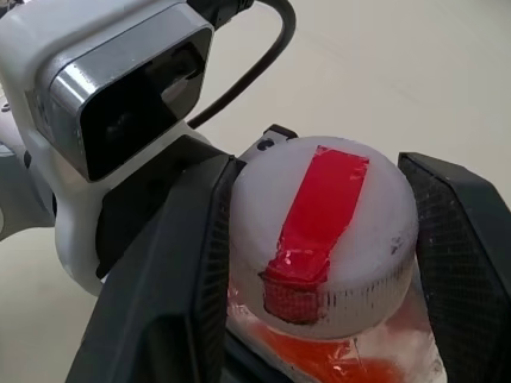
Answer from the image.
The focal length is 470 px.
Longest visible extent of the red stripe label located at (322, 209)? A rough figure will do. Use a full sentence. Taking its longest dimension, the red stripe label located at (322, 209) measures about 3 centimetres.
What distance separates the red stripe label located at (322, 209) from the camera? A rough figure will do. Use a full sentence. Measured from the camera, the red stripe label located at (322, 209) is 9 centimetres away.
Depth to the white cap located at (362, 289), please. A rough figure will do. Use a full sentence. The white cap located at (362, 289) is at a depth of 8 centimetres.
